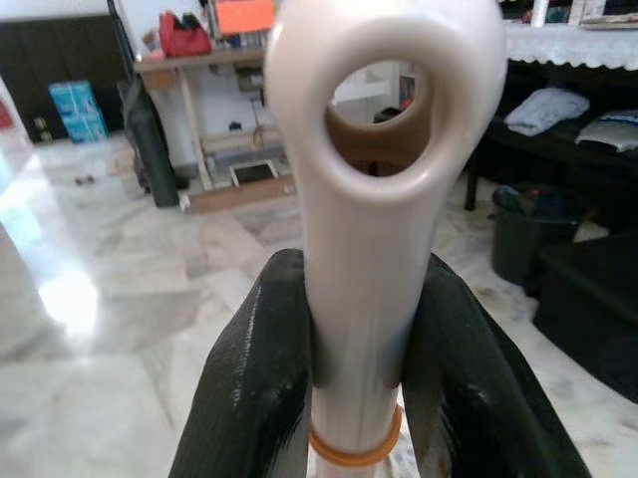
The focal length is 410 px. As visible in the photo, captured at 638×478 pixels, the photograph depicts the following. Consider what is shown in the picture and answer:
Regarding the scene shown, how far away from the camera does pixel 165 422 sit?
1.03 m

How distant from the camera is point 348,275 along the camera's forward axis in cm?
6.2

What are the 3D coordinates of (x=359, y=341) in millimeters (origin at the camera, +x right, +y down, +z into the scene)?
(6, 18, 71)

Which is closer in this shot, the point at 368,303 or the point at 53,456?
the point at 368,303

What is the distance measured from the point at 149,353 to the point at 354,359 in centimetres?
133.6

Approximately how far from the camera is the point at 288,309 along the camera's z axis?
2.75 inches

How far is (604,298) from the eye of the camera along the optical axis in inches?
38.21

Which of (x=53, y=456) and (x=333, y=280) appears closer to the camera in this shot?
(x=333, y=280)

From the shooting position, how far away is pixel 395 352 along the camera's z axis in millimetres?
75

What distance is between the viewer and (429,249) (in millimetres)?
65

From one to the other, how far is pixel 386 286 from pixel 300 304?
0.02 meters

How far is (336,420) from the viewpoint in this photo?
0.293ft

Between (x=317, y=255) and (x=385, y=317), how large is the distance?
16 mm

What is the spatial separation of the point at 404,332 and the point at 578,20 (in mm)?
1767

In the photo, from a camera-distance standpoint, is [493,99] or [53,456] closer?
[493,99]

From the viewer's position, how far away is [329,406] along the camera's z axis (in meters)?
0.09

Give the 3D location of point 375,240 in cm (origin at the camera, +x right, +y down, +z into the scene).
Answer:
(0.7, 0.0, 5.9)

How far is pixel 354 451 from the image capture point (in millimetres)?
95

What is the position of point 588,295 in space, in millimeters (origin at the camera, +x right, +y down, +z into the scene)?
(664, 142, 1014)

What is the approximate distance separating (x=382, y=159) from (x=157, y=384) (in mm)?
1250

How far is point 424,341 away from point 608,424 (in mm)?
1182
